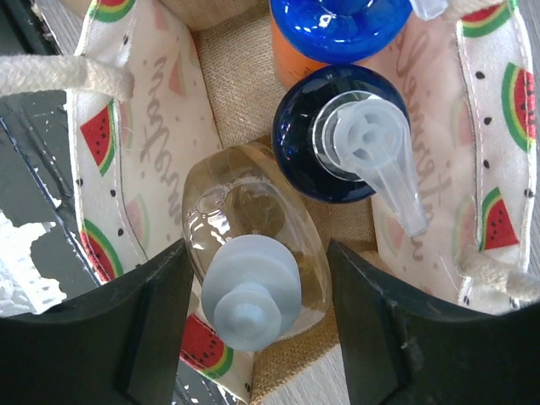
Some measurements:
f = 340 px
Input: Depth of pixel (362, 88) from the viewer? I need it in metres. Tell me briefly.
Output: That's 0.120 metres.
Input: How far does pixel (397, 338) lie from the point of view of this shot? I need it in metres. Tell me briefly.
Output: About 0.070 metres.
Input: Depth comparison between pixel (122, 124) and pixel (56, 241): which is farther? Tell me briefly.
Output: My answer is pixel (56, 241).
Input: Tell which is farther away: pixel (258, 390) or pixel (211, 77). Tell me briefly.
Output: The farther one is pixel (211, 77).
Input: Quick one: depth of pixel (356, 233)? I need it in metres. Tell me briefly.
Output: Roughly 0.271 metres.
